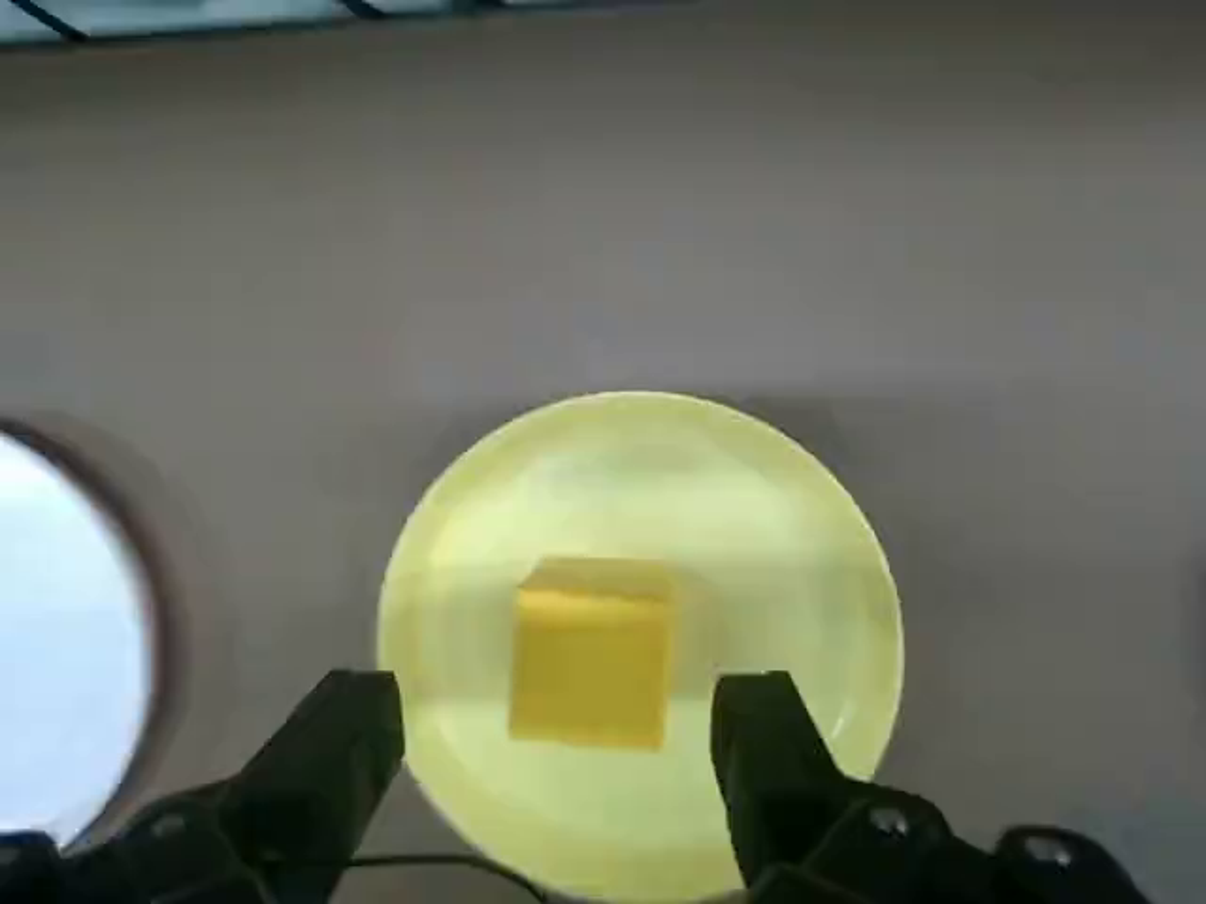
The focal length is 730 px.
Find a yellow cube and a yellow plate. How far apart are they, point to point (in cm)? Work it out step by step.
Yellow cube: at (592, 616), depth ≈ 22.4 cm
Yellow plate: at (684, 481), depth ≈ 26.9 cm
Difference in the image plane ≈ 5.2 cm
Depth difference = 26.9 - 22.4 = 4.5 cm
Straight-line distance = sqrt(difference in the image plane^2 + depth difference^2) = sqrt(5.2^2 + 4.5^2) = 6.9 cm
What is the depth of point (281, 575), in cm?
28.5
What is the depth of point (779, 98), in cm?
26.3
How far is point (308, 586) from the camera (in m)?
0.285
